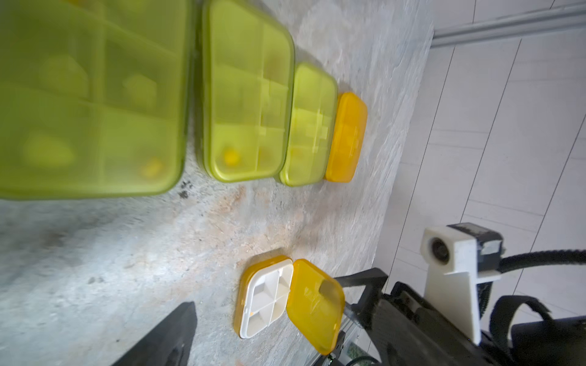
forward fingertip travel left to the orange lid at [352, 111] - 17.9 cm
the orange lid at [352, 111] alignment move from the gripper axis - right 7.6 cm / up 6.1 cm
